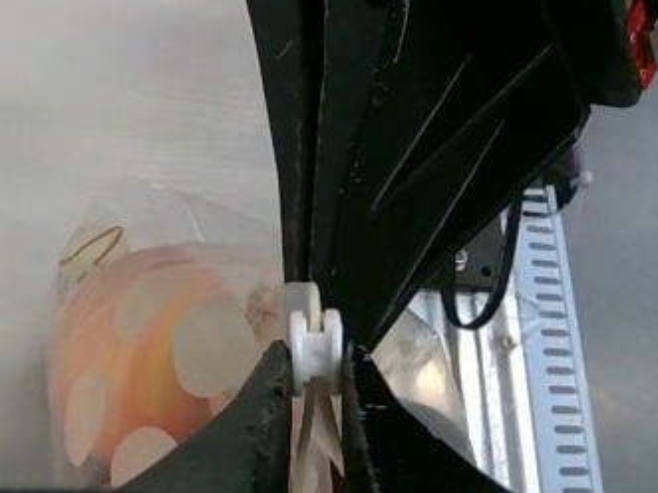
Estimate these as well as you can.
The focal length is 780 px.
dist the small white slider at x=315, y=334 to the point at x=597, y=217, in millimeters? 393 millimeters
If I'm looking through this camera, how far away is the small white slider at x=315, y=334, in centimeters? 14.2 centimeters
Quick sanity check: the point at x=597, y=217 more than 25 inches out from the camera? nope
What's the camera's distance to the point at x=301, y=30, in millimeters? 141 millimeters
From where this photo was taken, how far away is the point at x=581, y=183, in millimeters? 496 millimeters
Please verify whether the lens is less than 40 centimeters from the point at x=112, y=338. yep
